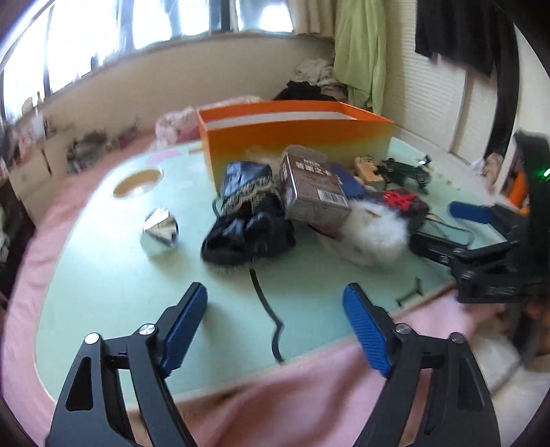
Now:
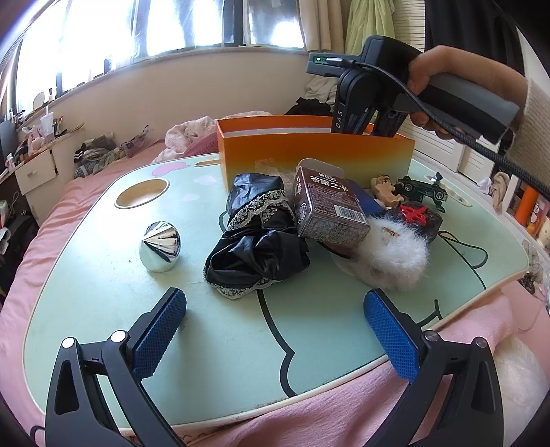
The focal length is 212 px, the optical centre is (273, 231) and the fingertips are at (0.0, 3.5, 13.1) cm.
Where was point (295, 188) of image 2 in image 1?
[281, 174]
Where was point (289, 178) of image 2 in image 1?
[277, 164]
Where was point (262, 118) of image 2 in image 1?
[248, 106]
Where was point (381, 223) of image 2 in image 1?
[362, 205]
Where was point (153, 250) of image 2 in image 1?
[154, 238]
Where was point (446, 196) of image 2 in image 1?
[430, 178]
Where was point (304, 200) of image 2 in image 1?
[290, 186]
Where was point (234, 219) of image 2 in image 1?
[227, 205]
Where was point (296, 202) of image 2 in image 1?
[283, 187]
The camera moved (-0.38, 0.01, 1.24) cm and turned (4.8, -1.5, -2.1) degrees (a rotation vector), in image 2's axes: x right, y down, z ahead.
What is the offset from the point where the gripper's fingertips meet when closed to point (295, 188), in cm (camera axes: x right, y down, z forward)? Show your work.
Match in image 1: (281, 174)
Lens distortion: small
Corrected for the turn = (281, 174) rotated by (-4.8, 1.5, 2.1) degrees = (288, 193)
Parallax in x = 288 − 295 = -7 px, too small to triangulate
Depth by eye ≈ 14.2 cm
Right of the camera = (x − centre x) × depth / focal length = (295 − 273) × 14.2 / 212 = 1.5 cm
Down from the camera = (y − centre y) × depth / focal length = (188 − 231) × 14.2 / 212 = -2.9 cm
From the fingertips = (right, down, depth) − fingertips = (1.5, -2.9, 14.2) − (0.0, 3.5, 13.1) = (1.5, -6.4, 1.1) cm
Between the fingers? no
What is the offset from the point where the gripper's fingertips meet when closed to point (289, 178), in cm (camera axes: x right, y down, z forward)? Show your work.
Match in image 1: (277, 164)
Lens distortion: small
Corrected for the turn = (277, 164) rotated by (-4.8, 1.5, 2.1) degrees = (284, 183)
Parallax in x = 284 − 289 = -5 px, too small to triangulate
Depth by eye ≈ 16.2 cm
Right of the camera ≈ 1.3 cm
Down from the camera ≈ -4.2 cm
From the fingertips = (right, down, depth) − fingertips = (1.3, -4.2, 16.2) − (0.0, 3.5, 13.1) = (1.3, -7.7, 3.1) cm
Between the fingers? no
